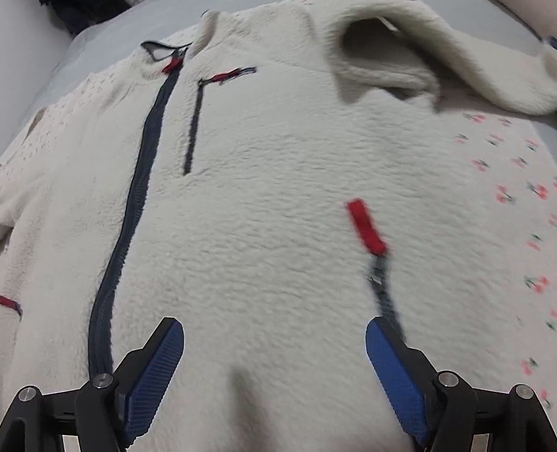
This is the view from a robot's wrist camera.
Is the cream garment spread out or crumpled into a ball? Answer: Spread out
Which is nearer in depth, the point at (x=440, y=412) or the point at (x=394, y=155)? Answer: Of the point at (x=440, y=412) and the point at (x=394, y=155), the one in front from the camera's view is the point at (x=440, y=412).
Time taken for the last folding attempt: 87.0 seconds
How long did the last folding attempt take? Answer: The last folding attempt took 87.0 seconds.
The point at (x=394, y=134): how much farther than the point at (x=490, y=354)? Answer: Depth-wise, the point at (x=394, y=134) exceeds the point at (x=490, y=354) by 0.08 m.
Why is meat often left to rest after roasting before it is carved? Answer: Resting helps the meat keep more of its juices when it is cut.
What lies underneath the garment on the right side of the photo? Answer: A pale fabric with a reddish floral pattern
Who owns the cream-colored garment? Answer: The photo doesn't show who owns it, so I can't tell.
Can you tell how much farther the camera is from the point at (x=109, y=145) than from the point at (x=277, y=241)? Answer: The offset in depth of the point at (x=109, y=145) relative to the point at (x=277, y=241) is 0.13 m.
